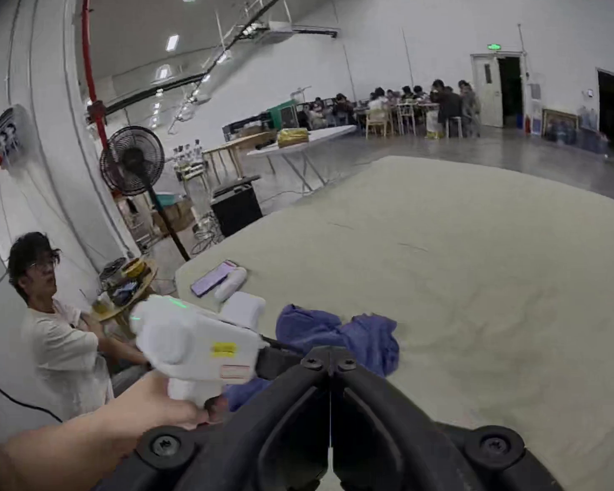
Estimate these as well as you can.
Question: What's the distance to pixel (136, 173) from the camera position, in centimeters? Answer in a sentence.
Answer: The distance between the lens and pixel (136, 173) is 96.5 centimeters.

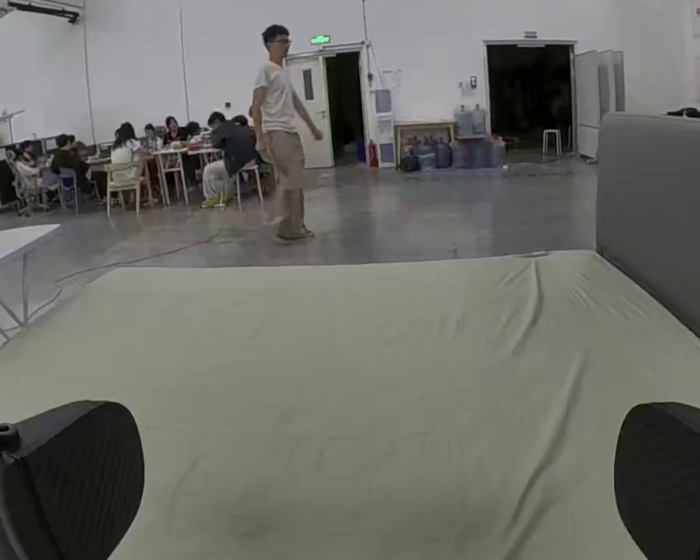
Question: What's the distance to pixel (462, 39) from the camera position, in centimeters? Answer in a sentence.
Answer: The distance between the lens and pixel (462, 39) is 599.4 centimeters.

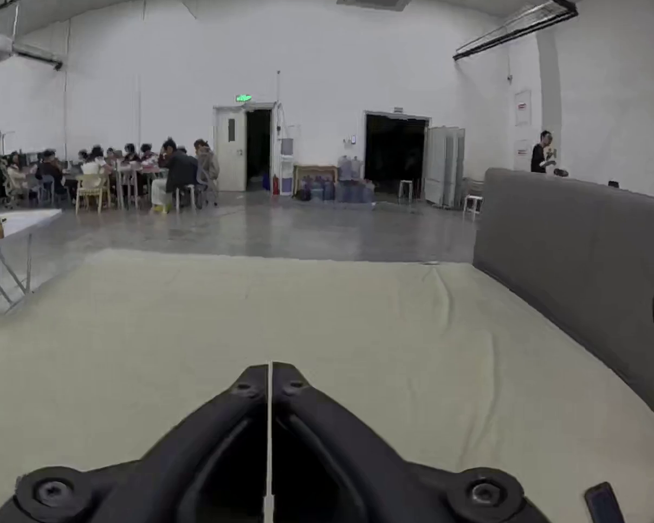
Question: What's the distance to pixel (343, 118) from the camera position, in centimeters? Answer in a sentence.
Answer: The distance between the lens and pixel (343, 118) is 660.3 centimeters.

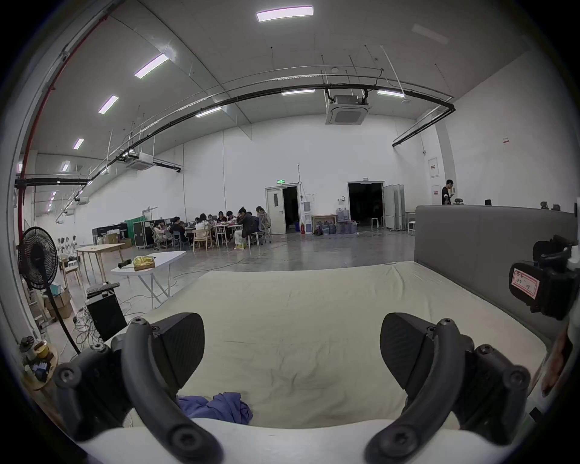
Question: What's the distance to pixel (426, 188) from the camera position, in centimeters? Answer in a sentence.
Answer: The distance between the lens and pixel (426, 188) is 626.8 centimeters.

